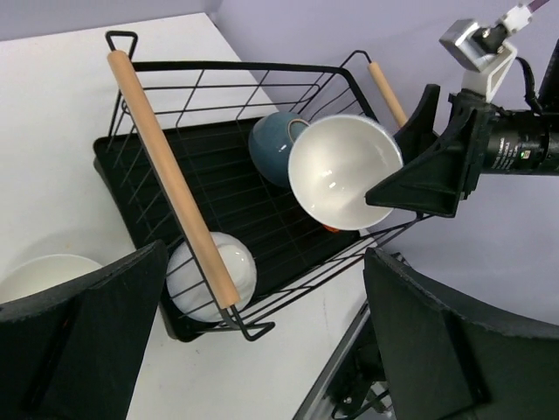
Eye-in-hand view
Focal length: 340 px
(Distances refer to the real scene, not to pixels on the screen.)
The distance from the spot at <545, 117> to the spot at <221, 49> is 0.611 m.
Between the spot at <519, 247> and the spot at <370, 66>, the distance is 0.450 m.
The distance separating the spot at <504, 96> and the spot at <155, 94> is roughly 0.575 m.
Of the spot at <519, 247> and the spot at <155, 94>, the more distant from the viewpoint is the spot at <519, 247>.
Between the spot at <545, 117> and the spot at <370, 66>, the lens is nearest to the spot at <545, 117>.
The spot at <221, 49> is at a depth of 0.723 m.
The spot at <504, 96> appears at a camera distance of 0.552 m.
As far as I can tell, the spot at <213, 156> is 0.577 m from the camera.
